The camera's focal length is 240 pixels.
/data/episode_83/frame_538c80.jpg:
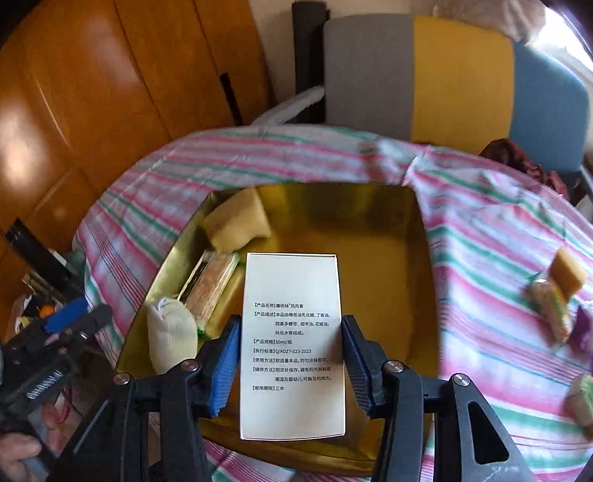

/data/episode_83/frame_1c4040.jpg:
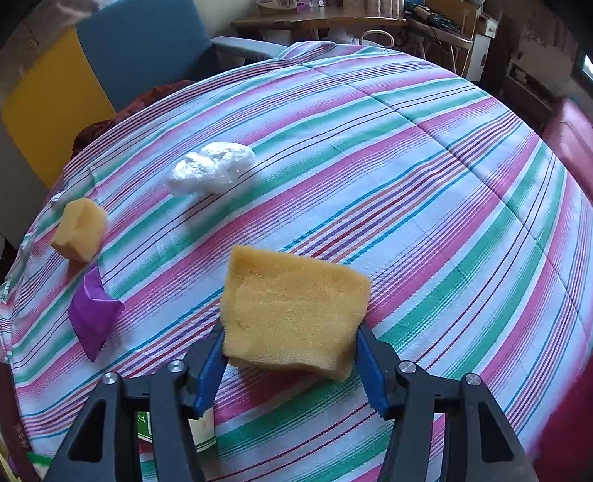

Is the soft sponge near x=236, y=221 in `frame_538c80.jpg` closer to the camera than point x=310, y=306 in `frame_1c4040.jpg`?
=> nope
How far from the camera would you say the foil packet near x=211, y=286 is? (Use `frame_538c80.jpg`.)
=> 0.245 metres
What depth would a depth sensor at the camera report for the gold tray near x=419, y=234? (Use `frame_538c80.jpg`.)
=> 0.218 metres
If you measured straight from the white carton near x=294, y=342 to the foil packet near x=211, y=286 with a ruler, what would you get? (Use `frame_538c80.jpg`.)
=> 0.168 metres
